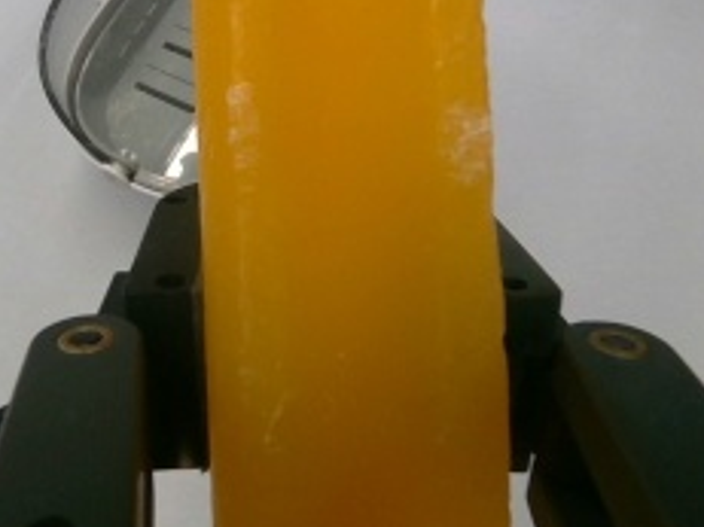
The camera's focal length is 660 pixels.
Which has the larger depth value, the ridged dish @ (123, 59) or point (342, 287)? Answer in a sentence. As for the ridged dish @ (123, 59) and point (342, 287), the farther away is the ridged dish @ (123, 59).
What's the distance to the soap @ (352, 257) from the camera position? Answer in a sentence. The depth of the soap @ (352, 257) is 8 centimetres.
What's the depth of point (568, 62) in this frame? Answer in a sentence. Point (568, 62) appears at a camera distance of 24 centimetres.
